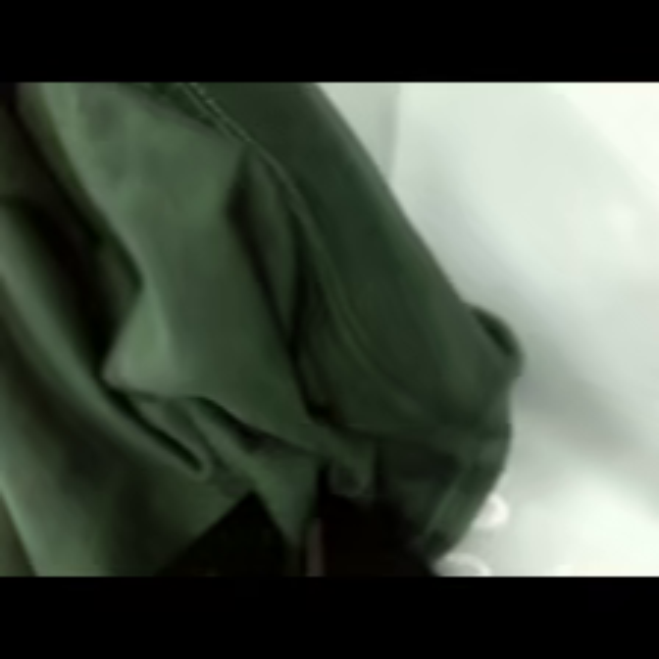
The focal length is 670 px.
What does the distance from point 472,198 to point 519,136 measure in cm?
1.4

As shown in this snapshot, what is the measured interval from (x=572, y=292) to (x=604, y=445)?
3.0 cm

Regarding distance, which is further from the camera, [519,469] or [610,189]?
[519,469]

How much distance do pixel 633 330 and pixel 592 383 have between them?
13 millimetres

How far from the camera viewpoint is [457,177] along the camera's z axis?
0.119m

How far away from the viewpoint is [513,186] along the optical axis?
0.113 metres

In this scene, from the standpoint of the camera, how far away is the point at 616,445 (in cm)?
12.0

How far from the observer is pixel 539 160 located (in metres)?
0.108

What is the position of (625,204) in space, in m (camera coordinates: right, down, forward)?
(0.051, -0.024, 0.101)

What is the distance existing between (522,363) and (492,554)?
0.053 m

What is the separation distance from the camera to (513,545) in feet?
0.496

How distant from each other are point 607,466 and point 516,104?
0.066m

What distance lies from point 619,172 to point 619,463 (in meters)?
0.052

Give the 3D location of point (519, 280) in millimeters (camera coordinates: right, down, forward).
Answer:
(41, -15, 119)

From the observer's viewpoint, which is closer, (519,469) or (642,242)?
(642,242)

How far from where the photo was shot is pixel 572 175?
0.344 feet

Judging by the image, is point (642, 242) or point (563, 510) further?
point (563, 510)

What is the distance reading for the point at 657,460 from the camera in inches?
4.57

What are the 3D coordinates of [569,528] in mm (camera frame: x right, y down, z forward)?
(57, 33, 137)

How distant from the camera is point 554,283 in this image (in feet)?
0.377

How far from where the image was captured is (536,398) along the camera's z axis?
0.128 meters
